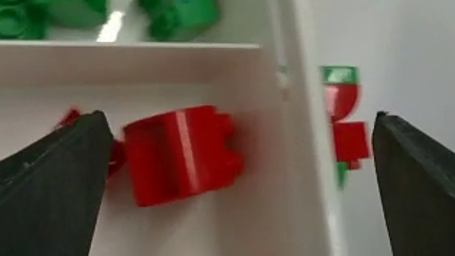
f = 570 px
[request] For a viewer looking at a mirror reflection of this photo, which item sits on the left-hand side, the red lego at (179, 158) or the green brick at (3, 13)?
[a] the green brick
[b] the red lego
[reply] [b] the red lego
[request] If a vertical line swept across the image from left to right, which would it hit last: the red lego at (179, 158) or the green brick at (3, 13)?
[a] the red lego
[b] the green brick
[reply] [a] the red lego
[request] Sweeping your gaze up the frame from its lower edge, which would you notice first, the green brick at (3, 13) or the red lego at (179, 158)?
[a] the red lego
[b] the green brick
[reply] [a] the red lego
